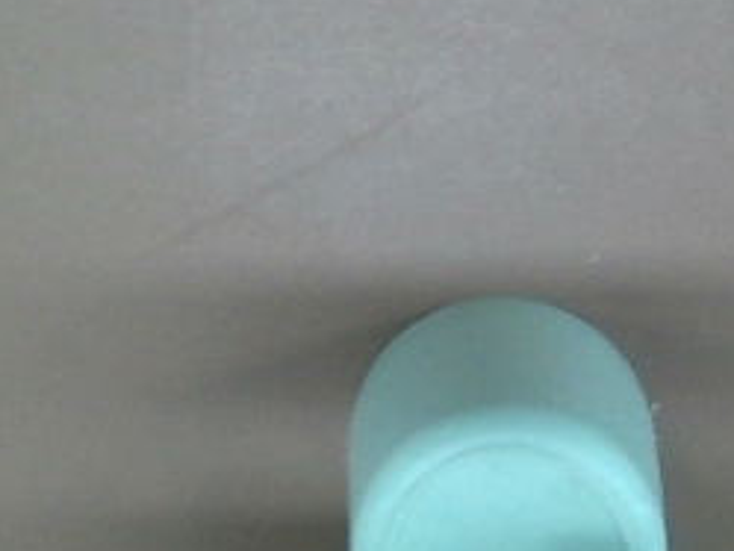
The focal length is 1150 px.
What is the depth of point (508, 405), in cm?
20.4
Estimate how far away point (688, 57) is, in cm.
27.6
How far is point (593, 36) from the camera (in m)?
0.276
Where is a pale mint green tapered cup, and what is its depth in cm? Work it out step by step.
Location: (508, 543)
Opposite edges: (352, 510), (662, 499)
Apparent size = √((662 - 352)² + (510 - 499)²) = 310 px
Real size ≈ 5.5 cm
Depth = focal length × real size / apparent size = 1150 × 5.5 / 310 = 20.4 cm
